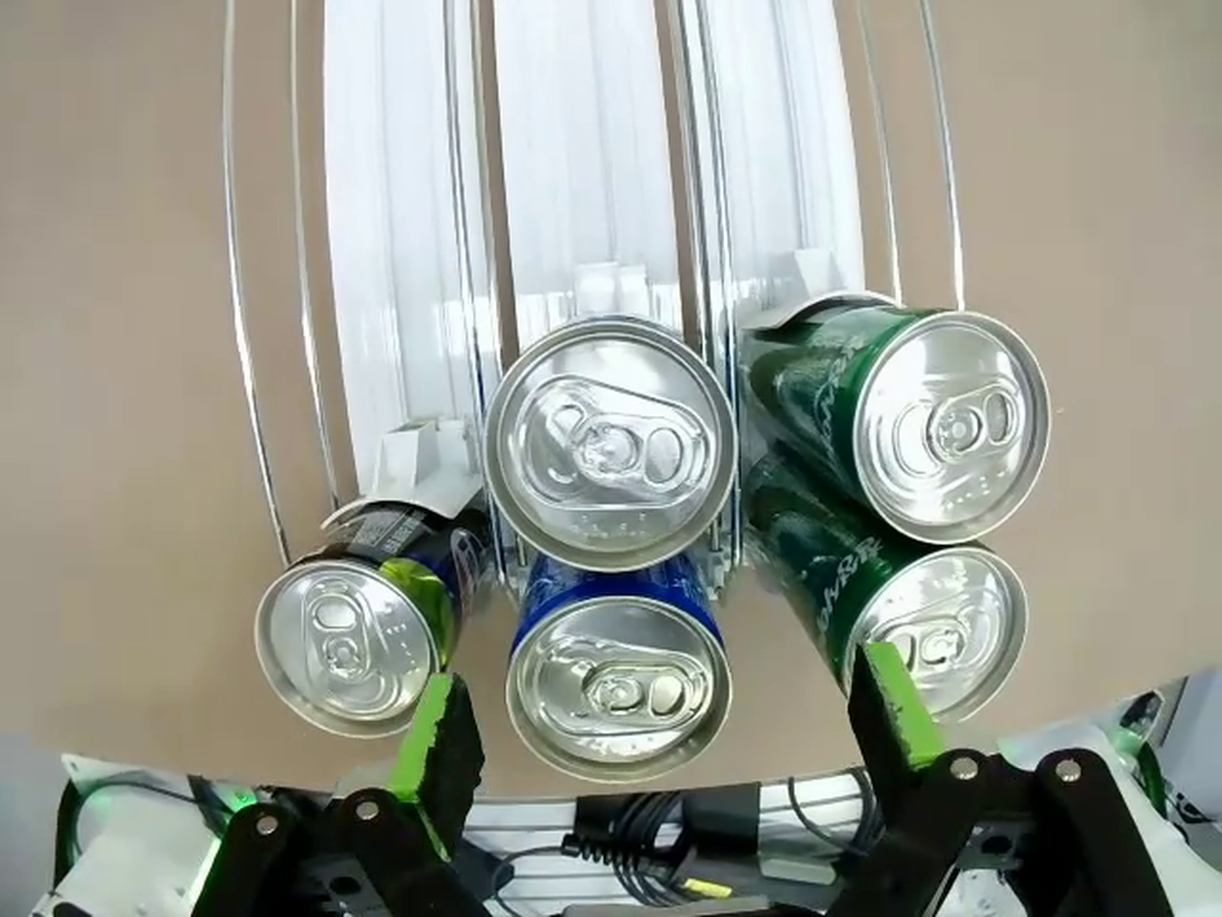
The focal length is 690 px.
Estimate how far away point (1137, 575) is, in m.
0.30
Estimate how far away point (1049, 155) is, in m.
0.25
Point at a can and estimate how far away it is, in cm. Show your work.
Location: (608, 430)
Opposite edges: (520, 358), (698, 536)
Apparent span = √((698 − 520)² + (536 − 358)²) = 252 px
Physical span ≈ 5.0 cm
Distance = focal length × physical span / apparent span = 690 × 5.0 / 252 = 13.7 cm
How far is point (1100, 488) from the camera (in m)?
0.29
